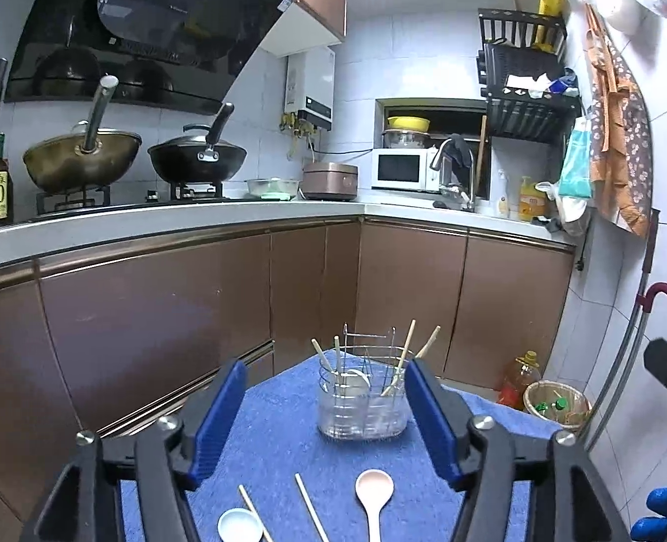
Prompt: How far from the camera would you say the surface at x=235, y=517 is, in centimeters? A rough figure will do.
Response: 24

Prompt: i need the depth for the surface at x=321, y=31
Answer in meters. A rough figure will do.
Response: 1.09

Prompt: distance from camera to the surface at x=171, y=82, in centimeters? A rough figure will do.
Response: 81

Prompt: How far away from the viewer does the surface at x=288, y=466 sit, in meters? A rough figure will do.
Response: 0.36

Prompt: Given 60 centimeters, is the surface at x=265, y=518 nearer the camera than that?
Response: Yep.

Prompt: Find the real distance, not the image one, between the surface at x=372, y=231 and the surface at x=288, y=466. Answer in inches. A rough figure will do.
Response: 41

